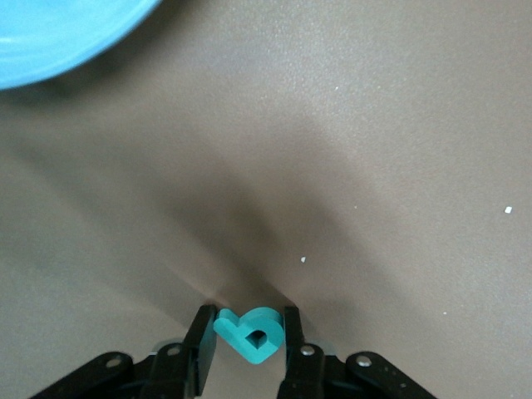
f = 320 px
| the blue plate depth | 0.116 meters. |
